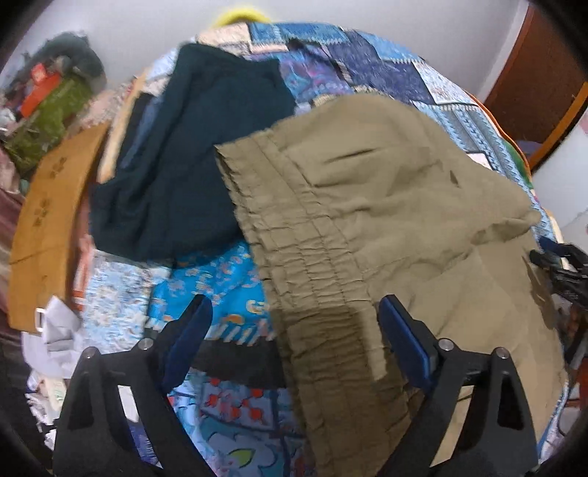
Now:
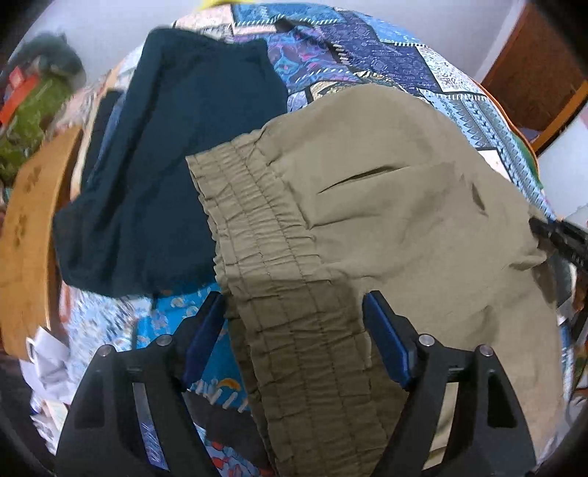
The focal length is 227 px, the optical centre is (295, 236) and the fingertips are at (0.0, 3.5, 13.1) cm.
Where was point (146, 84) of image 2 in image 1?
[179, 90]
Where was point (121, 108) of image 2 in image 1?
[158, 107]
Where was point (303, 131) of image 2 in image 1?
[307, 127]
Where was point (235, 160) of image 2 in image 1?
[253, 147]
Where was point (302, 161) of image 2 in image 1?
[306, 148]
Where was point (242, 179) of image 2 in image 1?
[260, 160]
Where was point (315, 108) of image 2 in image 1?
[317, 110]
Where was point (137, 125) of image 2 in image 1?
[172, 121]
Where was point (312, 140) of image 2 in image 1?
[315, 133]
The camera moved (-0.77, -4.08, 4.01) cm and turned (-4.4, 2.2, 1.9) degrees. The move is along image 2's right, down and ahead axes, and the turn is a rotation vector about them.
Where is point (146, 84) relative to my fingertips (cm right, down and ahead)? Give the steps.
In image 1: (179, 90)
Lens distortion: too large to triangulate
Depth by eye ≈ 16.1 cm
Right of the camera ≈ -16.0 cm
Down from the camera ≈ -16.3 cm
Offset = (right, down, depth) − fingertips = (-16.0, -16.3, 16.1) − (0.0, 3.5, 13.1) = (-16.0, -19.8, 3.0) cm
Between the fingers? no
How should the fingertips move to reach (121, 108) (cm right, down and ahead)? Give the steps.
In image 1: (158, 107)
Lens distortion: too large to triangulate
Depth by eye ≈ 16.1 cm
Right of the camera ≈ -18.9 cm
Down from the camera ≈ -13.9 cm
Offset = (right, down, depth) − fingertips = (-18.9, -13.9, 16.1) − (0.0, 3.5, 13.1) = (-18.9, -17.4, 3.0) cm
Between the fingers? no
